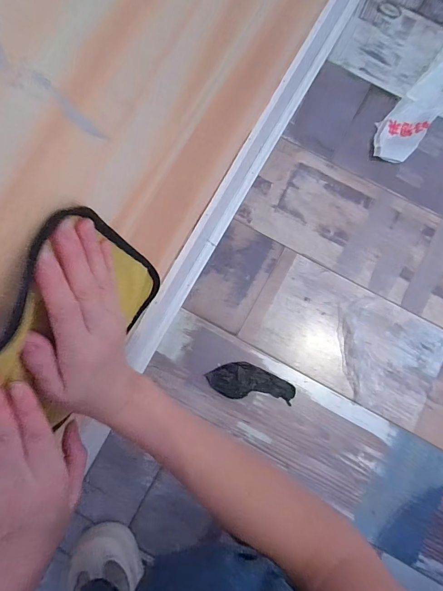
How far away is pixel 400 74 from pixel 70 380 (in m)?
0.737

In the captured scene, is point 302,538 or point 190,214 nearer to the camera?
point 302,538

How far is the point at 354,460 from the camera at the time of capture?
54.9 cm

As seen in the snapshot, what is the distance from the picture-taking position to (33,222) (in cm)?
19.5

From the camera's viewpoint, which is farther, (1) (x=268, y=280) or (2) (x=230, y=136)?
(1) (x=268, y=280)

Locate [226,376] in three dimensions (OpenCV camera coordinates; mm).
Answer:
(8, 129, 562)

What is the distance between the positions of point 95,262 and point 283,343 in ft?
1.284

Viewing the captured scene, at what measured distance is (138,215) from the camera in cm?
31.4

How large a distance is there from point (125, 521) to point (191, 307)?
33.8 centimetres

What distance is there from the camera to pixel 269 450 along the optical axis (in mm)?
549

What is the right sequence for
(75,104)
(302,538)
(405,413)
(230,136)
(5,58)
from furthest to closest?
(405,413)
(230,136)
(302,538)
(75,104)
(5,58)

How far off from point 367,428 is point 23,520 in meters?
0.480

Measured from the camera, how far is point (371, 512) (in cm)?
54.2

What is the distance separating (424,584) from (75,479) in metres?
0.543

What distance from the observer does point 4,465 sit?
0.793 feet

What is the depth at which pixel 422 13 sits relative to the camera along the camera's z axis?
660 mm

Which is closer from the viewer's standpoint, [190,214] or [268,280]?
[190,214]

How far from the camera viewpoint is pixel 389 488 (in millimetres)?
541

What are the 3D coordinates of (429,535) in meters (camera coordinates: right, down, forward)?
(0.310, 0.357, 0.530)

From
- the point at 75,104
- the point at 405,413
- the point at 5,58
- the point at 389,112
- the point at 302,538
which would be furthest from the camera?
the point at 389,112

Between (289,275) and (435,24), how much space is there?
21.55 inches

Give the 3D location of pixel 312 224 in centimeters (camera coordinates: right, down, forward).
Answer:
(15.5, -12.1, 60.6)

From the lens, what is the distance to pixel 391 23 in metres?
0.658
